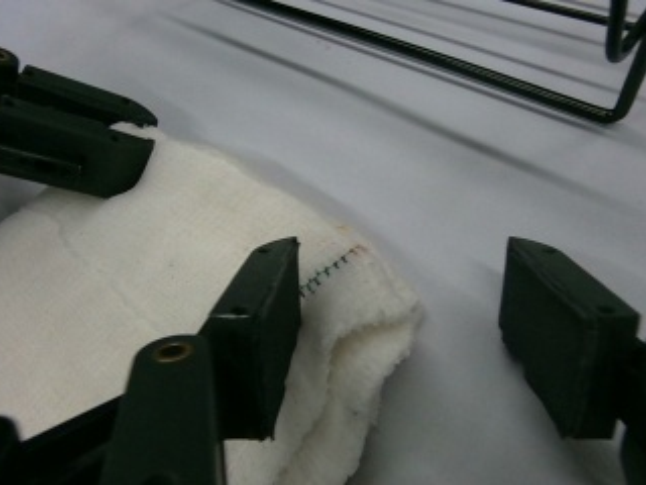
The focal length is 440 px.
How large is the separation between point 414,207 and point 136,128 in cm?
9.6

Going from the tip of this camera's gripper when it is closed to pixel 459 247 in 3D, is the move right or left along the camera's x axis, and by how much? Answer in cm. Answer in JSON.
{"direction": "right", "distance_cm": 1.8}

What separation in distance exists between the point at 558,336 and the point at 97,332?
109mm

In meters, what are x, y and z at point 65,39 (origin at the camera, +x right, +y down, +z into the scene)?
(-0.135, -0.107, 0.244)

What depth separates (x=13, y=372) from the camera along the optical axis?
121 mm

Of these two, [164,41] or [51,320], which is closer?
[51,320]

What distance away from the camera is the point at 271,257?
8.4 cm

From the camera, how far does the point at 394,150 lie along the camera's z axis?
143mm

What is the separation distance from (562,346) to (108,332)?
10.6cm

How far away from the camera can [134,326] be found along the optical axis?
116 millimetres

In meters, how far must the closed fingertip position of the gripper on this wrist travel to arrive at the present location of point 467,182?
0.039

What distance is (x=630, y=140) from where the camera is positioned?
0.393ft

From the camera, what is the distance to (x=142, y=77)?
0.205m

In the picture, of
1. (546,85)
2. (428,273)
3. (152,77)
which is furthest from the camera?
(152,77)

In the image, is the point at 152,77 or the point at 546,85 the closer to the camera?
the point at 546,85

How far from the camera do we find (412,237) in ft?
0.410

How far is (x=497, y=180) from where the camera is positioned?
0.126m

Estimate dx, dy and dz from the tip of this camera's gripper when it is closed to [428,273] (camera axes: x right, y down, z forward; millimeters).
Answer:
(10, 2, 7)

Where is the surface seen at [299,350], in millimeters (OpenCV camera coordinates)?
(-4, 21, 86)

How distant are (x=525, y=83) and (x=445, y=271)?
0.236 feet

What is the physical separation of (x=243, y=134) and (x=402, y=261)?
0.083m

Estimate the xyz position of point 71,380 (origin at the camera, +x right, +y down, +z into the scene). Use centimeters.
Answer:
(-6.0, 3.4, 11.2)

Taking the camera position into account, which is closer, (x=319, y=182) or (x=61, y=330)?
(x=61, y=330)

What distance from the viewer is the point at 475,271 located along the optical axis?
0.114m

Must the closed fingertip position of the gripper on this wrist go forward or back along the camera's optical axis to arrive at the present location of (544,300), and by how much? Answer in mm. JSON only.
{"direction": "back", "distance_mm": 38}

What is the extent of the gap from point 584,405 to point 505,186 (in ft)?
0.241

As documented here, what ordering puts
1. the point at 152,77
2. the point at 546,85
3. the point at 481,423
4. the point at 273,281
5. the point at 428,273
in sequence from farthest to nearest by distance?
the point at 152,77 → the point at 546,85 → the point at 428,273 → the point at 481,423 → the point at 273,281
